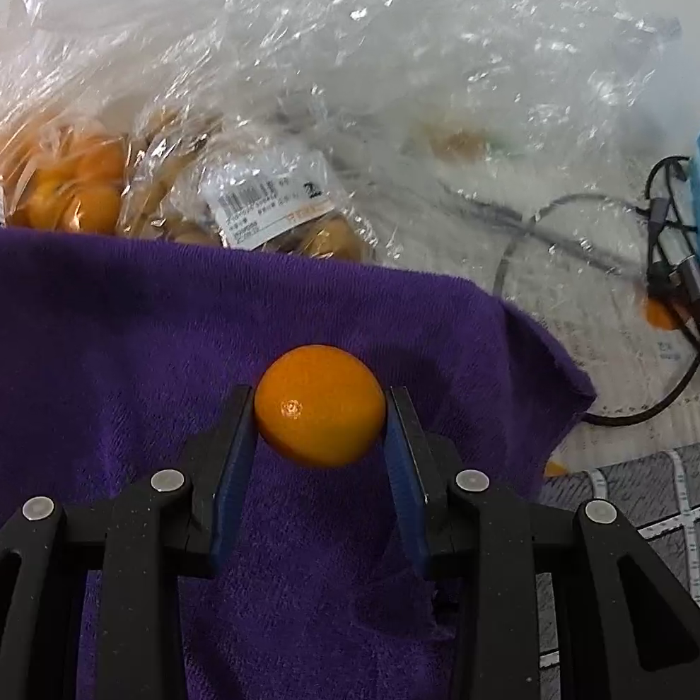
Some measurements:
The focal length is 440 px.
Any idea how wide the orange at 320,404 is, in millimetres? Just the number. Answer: 32
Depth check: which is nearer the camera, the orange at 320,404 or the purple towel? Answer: orange
